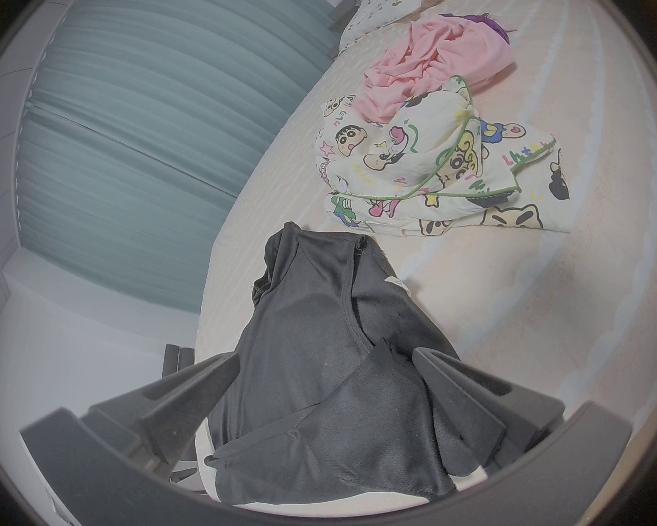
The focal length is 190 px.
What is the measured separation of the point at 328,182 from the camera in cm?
24.5

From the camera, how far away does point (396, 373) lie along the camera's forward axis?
134 millimetres

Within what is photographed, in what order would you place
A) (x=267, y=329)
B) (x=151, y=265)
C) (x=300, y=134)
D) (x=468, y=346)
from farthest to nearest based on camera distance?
(x=151, y=265), (x=300, y=134), (x=267, y=329), (x=468, y=346)

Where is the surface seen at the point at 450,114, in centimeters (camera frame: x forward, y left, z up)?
(9.9, -8.8, 10.4)

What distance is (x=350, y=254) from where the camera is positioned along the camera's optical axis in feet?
0.685

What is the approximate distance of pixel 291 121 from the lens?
0.831m

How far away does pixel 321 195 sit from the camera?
328mm

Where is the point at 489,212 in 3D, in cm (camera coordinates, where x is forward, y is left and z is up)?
(11.7, -12.4, 3.8)

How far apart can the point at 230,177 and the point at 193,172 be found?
0.983ft

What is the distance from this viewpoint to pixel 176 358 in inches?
61.41

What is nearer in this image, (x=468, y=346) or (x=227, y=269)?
(x=468, y=346)

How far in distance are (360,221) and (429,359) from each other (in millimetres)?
150

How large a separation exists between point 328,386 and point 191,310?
256.7 centimetres

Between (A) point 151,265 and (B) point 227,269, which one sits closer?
(B) point 227,269

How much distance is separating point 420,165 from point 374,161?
0.043 metres

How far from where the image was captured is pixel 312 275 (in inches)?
10.13

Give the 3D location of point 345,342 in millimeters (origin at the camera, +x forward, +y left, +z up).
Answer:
(184, -18, -81)

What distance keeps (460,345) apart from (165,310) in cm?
271.5

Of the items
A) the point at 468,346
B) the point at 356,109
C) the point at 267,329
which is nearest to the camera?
the point at 468,346

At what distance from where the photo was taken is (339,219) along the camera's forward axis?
237 mm

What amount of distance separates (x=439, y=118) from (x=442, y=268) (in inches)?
4.63

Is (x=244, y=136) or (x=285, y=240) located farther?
(x=244, y=136)

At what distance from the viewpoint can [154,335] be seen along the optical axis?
1.536m
